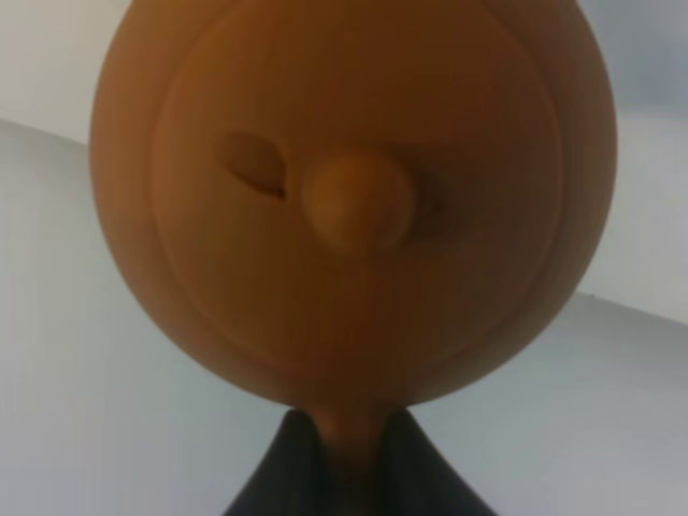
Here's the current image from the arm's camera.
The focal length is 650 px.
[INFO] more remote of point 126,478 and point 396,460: Point 126,478.
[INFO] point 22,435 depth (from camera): 29 cm.
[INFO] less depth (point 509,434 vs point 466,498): Point 466,498.
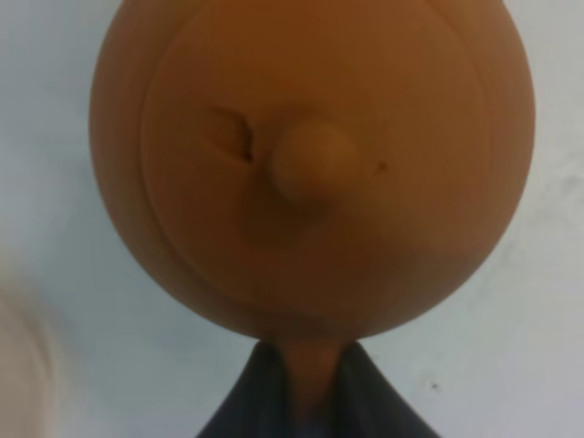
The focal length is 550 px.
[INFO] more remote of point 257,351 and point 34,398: Point 34,398.
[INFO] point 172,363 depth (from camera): 23 cm.
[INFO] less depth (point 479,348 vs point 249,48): Point 249,48.
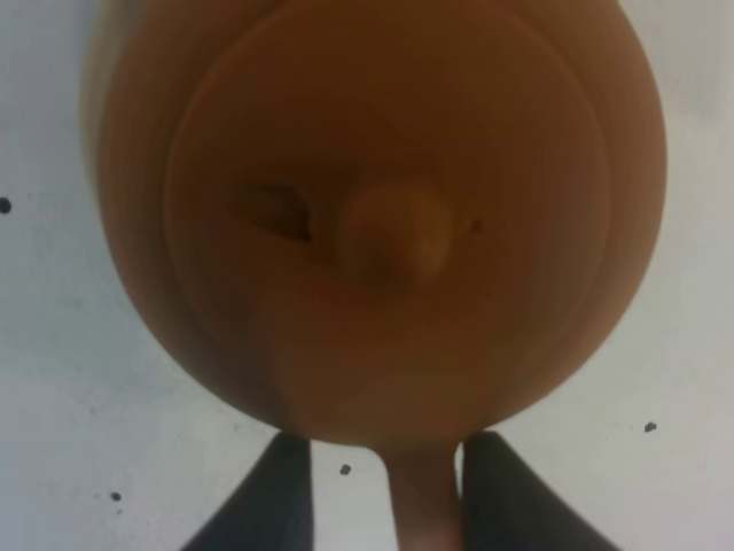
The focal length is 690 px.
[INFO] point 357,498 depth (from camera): 19 cm.
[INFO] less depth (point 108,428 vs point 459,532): Point 459,532.
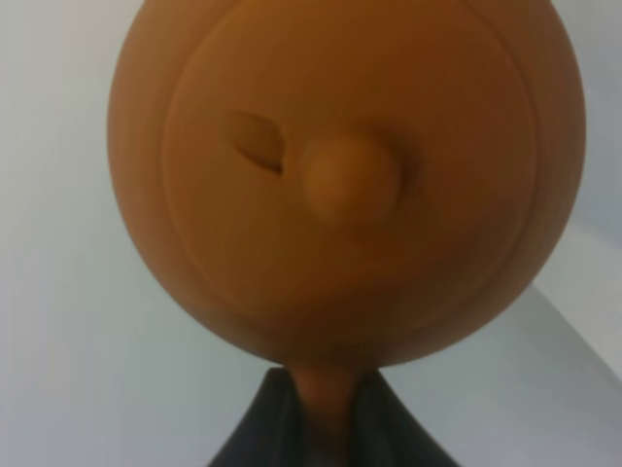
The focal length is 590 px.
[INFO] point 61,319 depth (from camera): 25 cm.
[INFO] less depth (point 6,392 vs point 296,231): Point 296,231.
